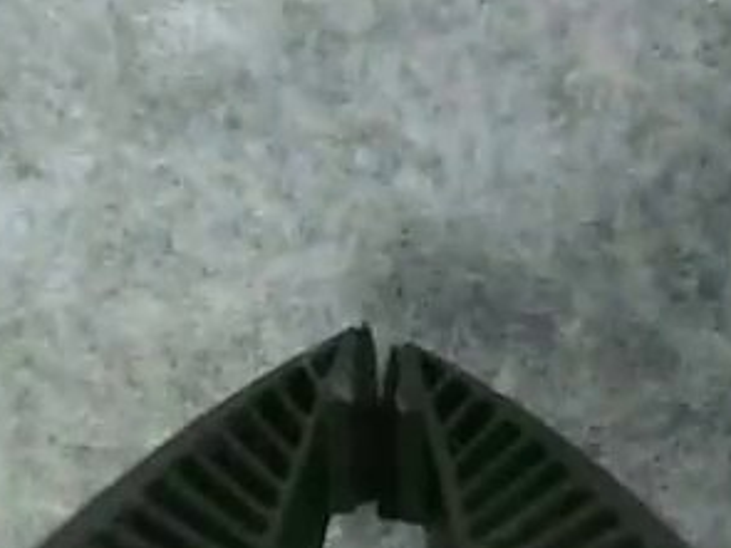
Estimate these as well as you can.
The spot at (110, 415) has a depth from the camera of 142 mm.
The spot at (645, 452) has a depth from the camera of 140 mm.
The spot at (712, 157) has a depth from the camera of 140 mm.
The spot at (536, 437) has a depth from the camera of 109 mm.
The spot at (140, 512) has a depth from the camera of 100 mm.
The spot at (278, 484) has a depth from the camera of 108 mm.
